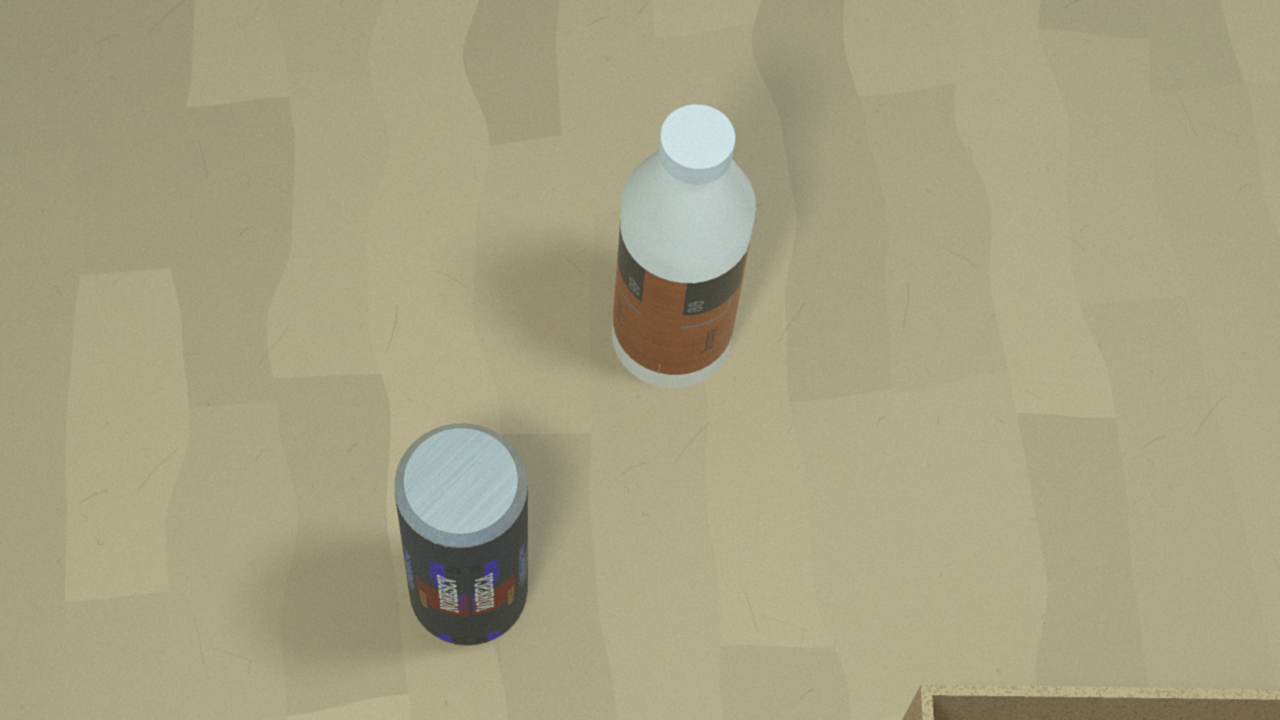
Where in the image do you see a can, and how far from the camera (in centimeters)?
(464,532), 88.2 centimeters

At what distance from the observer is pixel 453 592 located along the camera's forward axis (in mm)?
933

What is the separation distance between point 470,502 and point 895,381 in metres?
0.264

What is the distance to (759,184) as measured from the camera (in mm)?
1109

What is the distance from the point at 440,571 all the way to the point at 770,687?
0.572 ft

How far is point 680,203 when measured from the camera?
0.925m

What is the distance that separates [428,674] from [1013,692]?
0.843ft

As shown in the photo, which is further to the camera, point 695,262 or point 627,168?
point 627,168

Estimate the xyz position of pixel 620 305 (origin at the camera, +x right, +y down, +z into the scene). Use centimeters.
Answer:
(-0.9, -2.5, 102.0)

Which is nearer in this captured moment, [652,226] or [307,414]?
[652,226]

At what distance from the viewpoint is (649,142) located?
111.6cm

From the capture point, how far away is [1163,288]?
109.4 centimetres

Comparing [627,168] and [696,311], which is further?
[627,168]

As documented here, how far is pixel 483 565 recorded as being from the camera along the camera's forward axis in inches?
35.73

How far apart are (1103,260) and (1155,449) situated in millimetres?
101

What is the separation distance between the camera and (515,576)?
0.948 m

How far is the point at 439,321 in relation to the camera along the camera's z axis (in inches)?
42.09

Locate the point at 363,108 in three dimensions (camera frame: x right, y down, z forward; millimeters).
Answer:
(-137, -125, 1117)
